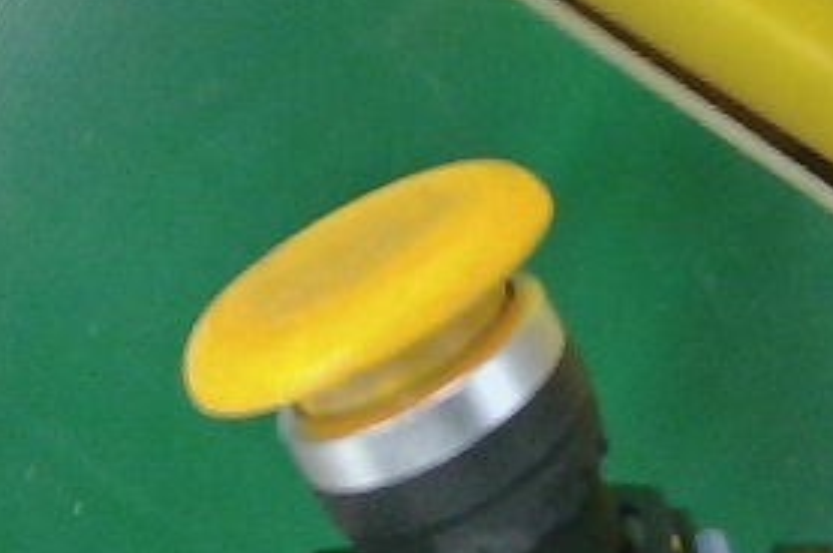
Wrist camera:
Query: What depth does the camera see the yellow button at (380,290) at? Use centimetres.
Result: 13.8 centimetres.
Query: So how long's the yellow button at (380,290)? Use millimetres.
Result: 42 millimetres.
